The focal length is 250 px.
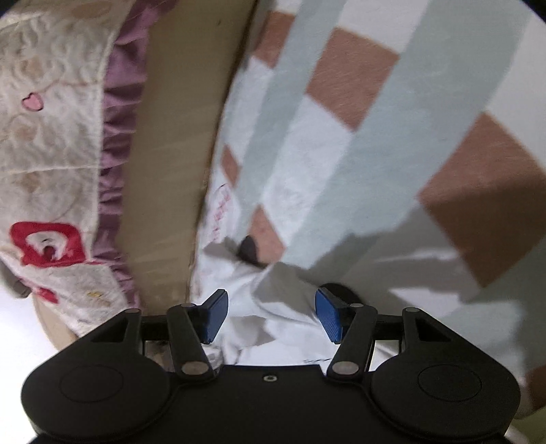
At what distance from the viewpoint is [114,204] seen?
1.286 ft

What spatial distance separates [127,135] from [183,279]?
46.8 cm

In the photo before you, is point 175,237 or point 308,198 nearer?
point 308,198

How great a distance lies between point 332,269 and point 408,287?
66mm

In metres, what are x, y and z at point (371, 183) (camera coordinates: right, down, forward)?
(0.061, -0.031, 0.142)

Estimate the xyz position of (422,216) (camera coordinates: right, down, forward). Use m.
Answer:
(0.079, -0.010, 0.114)

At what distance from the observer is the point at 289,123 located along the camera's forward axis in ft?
0.69

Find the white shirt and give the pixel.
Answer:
[283,283]

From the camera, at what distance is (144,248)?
525 millimetres

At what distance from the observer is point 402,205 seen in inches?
4.91

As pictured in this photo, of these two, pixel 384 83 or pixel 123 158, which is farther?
pixel 123 158

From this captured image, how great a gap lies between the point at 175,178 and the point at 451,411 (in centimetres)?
45.7

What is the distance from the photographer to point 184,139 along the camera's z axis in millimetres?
367

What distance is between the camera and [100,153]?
12.06 inches

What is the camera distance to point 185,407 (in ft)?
0.14

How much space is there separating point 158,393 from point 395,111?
0.531 ft

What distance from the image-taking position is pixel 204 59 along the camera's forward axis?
274 mm

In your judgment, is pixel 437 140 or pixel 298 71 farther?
pixel 298 71
